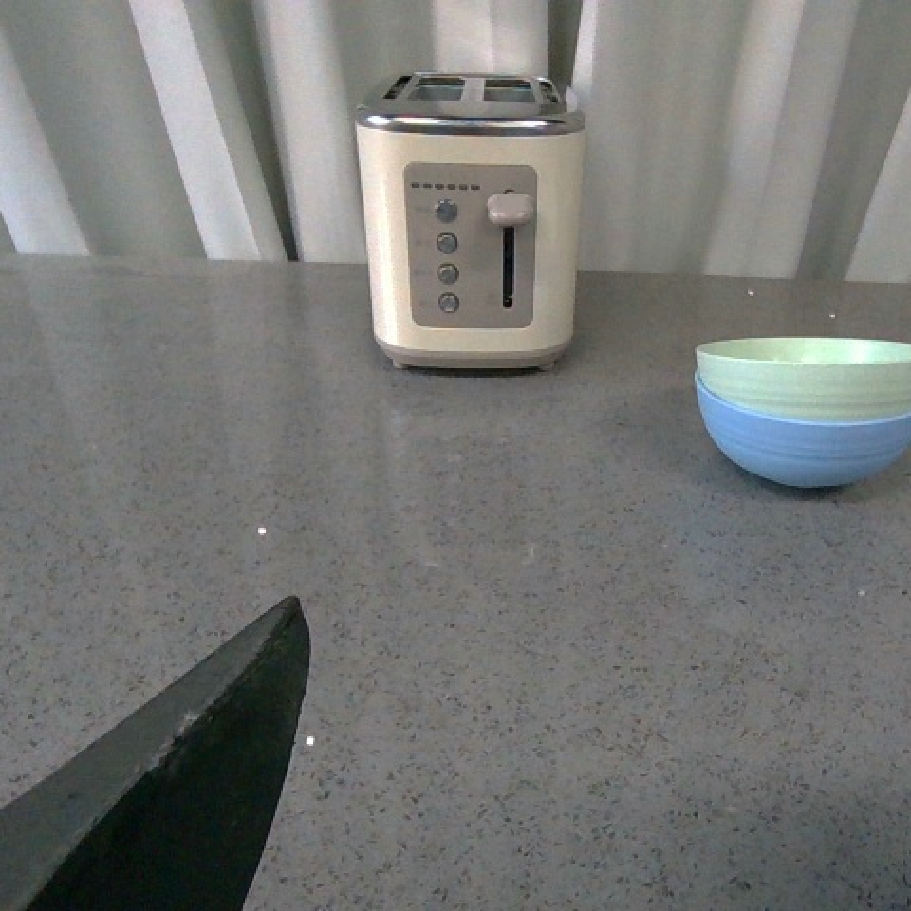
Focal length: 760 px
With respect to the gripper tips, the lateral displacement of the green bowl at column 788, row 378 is 11.8cm right.
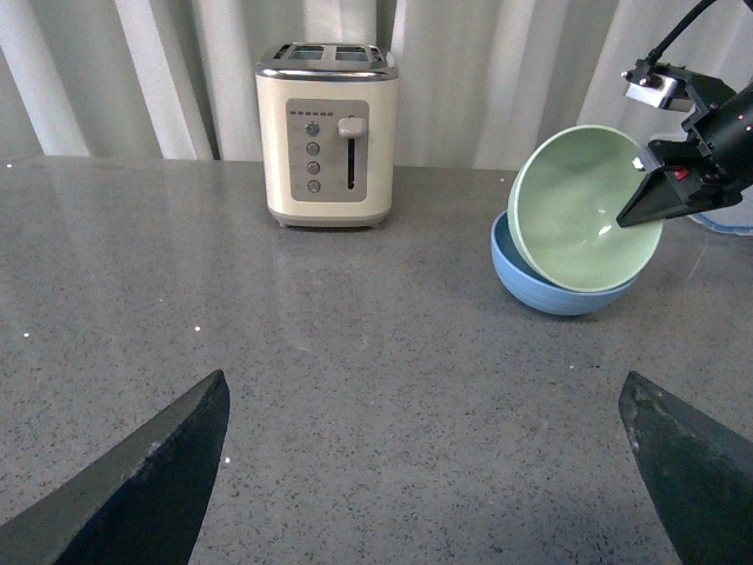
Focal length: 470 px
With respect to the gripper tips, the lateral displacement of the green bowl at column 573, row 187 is 17.9cm right.
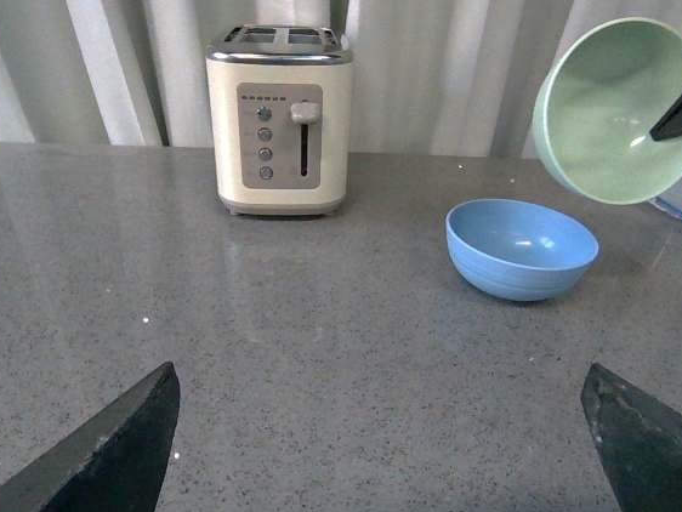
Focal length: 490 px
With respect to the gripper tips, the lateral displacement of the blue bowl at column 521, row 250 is 18.5cm right.
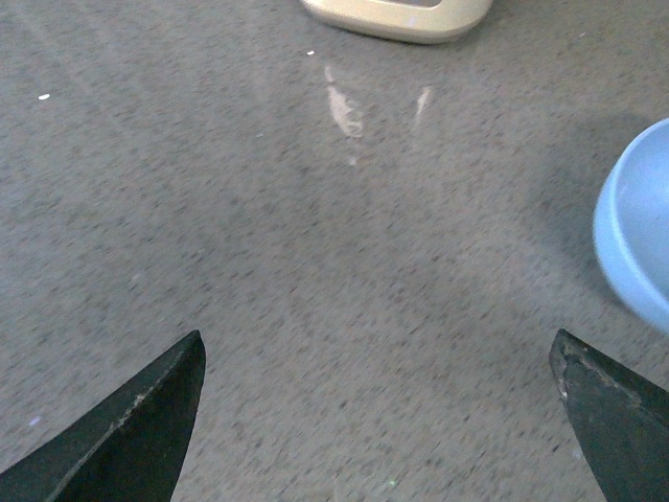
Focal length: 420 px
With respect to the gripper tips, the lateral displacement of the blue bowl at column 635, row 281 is 13.5cm right.
